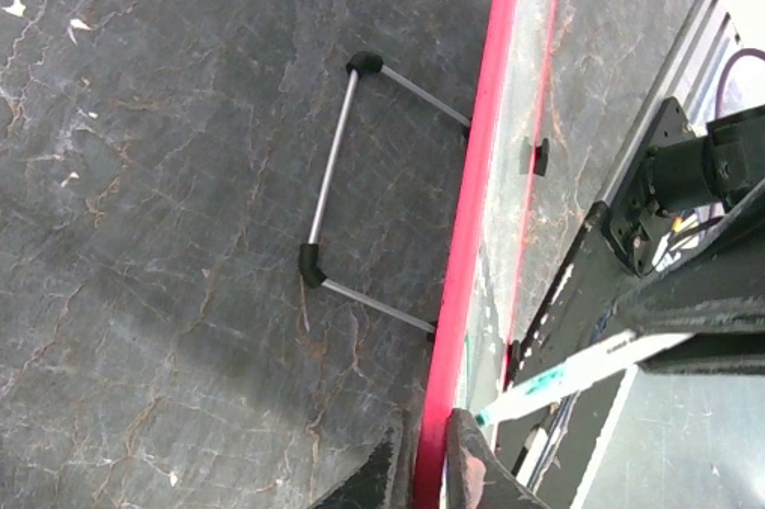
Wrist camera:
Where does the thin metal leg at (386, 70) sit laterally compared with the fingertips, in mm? Left by 29 mm.
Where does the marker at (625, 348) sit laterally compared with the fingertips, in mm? Right by 55 mm.
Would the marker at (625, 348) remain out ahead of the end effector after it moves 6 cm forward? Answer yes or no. No.
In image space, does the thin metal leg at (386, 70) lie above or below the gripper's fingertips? Above.
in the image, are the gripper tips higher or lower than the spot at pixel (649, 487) Higher.
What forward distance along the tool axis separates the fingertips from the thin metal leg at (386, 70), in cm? 32.4 cm.
